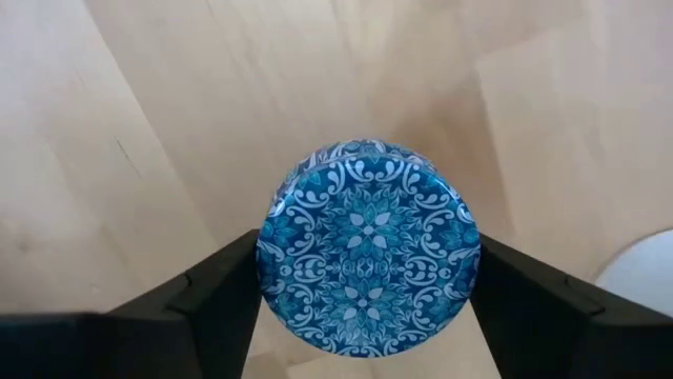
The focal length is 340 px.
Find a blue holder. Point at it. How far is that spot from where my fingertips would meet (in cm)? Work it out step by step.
Where the fingertips would meet: pixel (368, 246), depth ≈ 10.9 cm
Blue holder: pixel (368, 250), depth ≈ 8.7 cm
Forward = object depth − fingertip depth = 8.7 − 10.9 = -2.2 cm
Right of the fingertips ≈ -0.2 cm
Down from the fingertips ≈ -0.3 cm
Distance = √(forward² + right² + down²) = √((-2.2)² + (-0.2)² + (-0.3)²) = 2.2 cm
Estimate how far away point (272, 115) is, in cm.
15.1
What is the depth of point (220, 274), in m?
0.074
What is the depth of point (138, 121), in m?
0.152
